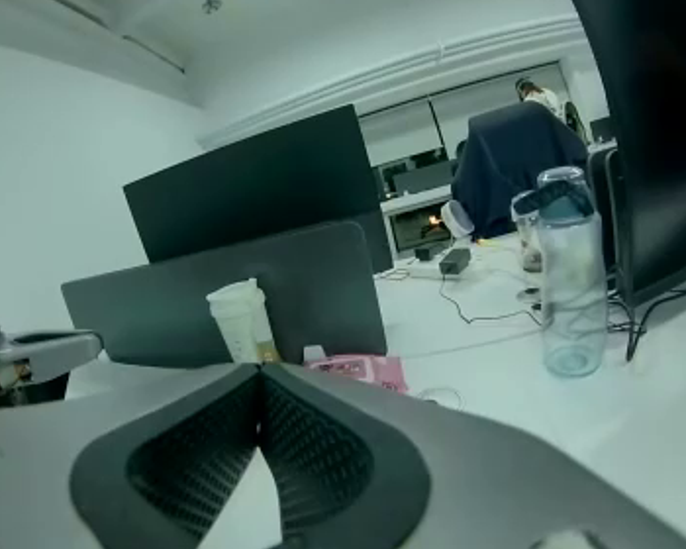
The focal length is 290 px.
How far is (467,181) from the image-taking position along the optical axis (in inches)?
40.43

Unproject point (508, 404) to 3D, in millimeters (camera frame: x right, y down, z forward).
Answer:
(214, 168, 369)

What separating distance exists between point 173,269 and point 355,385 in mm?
527

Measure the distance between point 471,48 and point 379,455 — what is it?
132.15 inches

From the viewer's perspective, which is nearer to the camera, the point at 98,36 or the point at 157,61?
the point at 98,36

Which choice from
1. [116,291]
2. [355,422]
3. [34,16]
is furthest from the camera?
[34,16]

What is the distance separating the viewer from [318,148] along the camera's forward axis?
1.858 feet

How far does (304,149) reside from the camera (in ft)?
1.860

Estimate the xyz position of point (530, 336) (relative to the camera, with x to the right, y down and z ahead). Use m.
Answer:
(0.311, 0.108, 0.484)

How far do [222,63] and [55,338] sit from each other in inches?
147.99

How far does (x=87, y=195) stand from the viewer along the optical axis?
142.7cm

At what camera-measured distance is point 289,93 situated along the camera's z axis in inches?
108.26

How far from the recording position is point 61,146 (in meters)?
1.235

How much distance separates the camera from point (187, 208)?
2.013ft

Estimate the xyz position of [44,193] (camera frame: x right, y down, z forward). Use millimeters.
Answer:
(-1715, -414, 1118)

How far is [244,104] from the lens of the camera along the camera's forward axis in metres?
2.858

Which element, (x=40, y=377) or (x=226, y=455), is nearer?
(x=226, y=455)

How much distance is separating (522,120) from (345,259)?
0.974 meters

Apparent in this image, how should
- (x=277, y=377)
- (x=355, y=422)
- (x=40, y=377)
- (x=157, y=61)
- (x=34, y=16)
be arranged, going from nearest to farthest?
1. (x=355, y=422)
2. (x=277, y=377)
3. (x=40, y=377)
4. (x=34, y=16)
5. (x=157, y=61)

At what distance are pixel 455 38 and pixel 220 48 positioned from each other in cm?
265.5

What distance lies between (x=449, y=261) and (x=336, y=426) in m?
0.718

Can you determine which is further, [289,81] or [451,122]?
[451,122]

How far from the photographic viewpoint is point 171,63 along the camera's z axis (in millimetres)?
2590
